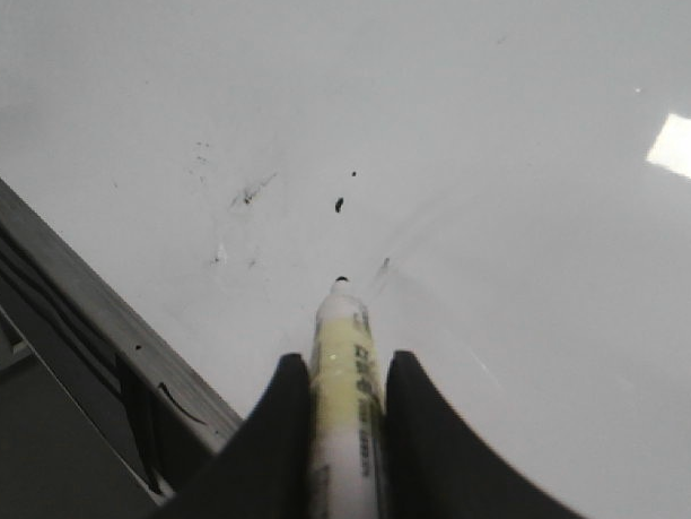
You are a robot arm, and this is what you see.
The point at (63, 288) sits 0.31 meters from the camera.
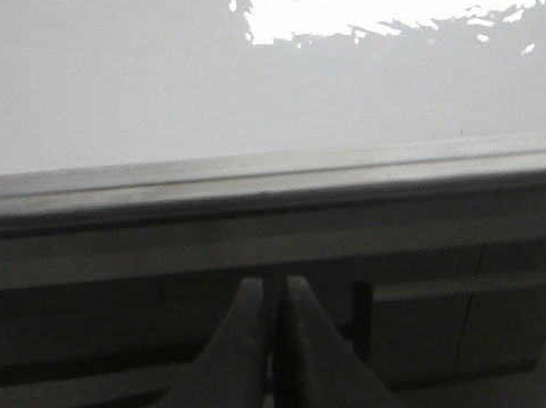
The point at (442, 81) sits 0.25 meters from the camera.
